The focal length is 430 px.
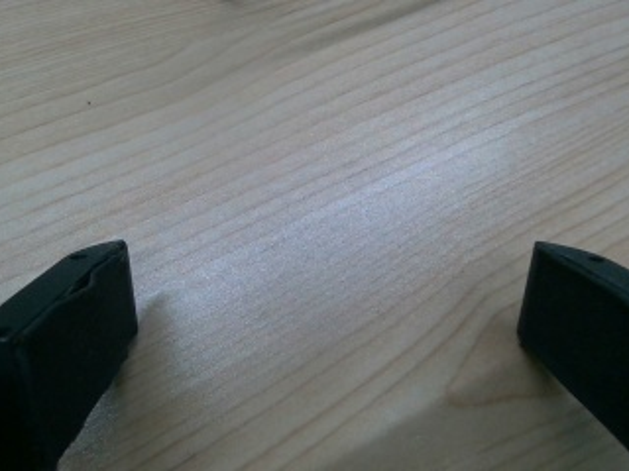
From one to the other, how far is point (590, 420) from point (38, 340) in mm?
107

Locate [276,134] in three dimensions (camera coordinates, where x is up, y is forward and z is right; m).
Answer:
(0.030, 0.124, -0.011)

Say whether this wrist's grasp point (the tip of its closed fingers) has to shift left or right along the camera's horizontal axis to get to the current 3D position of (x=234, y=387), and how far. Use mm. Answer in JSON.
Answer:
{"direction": "left", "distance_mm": 19}

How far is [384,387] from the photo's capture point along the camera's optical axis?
0.308 ft

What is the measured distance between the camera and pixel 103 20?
14.2 centimetres

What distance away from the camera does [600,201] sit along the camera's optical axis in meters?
0.120

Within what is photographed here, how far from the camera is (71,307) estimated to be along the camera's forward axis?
0.065 m

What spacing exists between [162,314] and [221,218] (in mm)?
29

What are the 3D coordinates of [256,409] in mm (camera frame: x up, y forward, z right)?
(-37, 90, -12)

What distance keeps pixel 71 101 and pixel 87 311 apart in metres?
0.086

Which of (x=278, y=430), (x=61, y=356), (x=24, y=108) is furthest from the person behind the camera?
(x=24, y=108)

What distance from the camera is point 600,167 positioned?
12.5 centimetres

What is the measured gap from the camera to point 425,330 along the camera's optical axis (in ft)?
0.330

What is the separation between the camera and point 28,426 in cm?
5.7

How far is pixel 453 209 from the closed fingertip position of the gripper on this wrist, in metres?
0.038

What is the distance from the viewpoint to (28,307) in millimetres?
61

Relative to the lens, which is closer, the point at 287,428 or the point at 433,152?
the point at 287,428

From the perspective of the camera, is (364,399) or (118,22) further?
(118,22)

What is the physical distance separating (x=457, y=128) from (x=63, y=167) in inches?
4.49

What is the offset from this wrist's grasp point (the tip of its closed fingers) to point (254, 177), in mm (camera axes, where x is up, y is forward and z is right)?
(22, 4, -18)

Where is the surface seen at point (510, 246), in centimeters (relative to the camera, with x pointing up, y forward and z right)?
(-0.3, 11.2, 4.9)

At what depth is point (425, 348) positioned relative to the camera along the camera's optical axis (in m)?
0.099

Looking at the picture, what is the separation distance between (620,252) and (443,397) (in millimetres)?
61

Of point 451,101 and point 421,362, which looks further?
point 451,101

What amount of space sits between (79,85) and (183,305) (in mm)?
83

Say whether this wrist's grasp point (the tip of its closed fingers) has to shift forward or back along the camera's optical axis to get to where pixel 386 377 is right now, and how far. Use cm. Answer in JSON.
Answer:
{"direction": "back", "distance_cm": 1.8}

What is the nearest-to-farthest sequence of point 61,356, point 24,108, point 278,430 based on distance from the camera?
1. point 61,356
2. point 278,430
3. point 24,108
